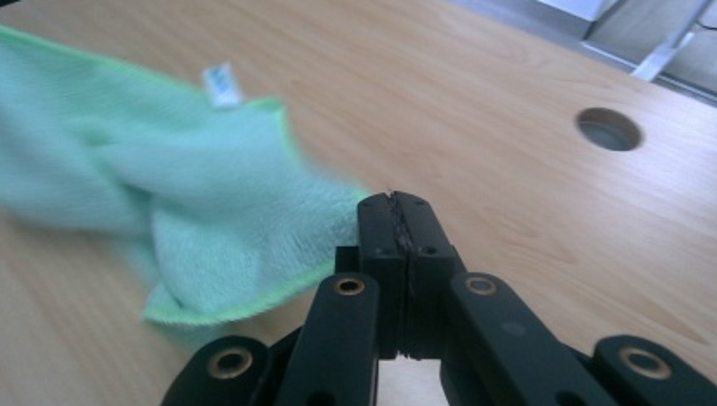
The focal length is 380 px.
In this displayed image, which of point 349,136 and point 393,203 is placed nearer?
point 393,203

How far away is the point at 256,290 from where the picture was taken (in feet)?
0.621

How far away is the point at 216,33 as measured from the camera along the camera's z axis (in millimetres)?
370

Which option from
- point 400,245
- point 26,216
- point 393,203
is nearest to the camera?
point 400,245

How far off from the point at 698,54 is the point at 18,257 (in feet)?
6.533

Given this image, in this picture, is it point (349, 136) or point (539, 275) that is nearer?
point (539, 275)

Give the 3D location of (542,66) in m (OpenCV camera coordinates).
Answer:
(0.169, -0.126, 0.346)

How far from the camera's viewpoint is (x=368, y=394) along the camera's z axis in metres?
0.048

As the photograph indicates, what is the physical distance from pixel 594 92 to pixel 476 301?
0.338 meters

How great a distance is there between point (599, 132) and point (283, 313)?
0.277 meters

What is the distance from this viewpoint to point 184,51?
0.353 m

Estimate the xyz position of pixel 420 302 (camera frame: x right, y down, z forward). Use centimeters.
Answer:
(1.3, 2.0, 7.6)

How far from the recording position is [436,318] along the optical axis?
0.252 ft

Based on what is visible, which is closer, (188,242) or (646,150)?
(188,242)

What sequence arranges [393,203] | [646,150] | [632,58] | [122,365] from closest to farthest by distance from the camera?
[393,203]
[122,365]
[646,150]
[632,58]

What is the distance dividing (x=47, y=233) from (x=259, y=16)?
28.0 cm

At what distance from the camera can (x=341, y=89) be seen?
0.322 meters

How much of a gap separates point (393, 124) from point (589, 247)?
6.31 inches

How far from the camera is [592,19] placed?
1442mm

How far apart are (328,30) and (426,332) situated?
1.186ft

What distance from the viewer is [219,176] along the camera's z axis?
205 mm

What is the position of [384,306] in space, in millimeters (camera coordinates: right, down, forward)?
(5, 21, 77)

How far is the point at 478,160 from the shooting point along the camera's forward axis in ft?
0.906
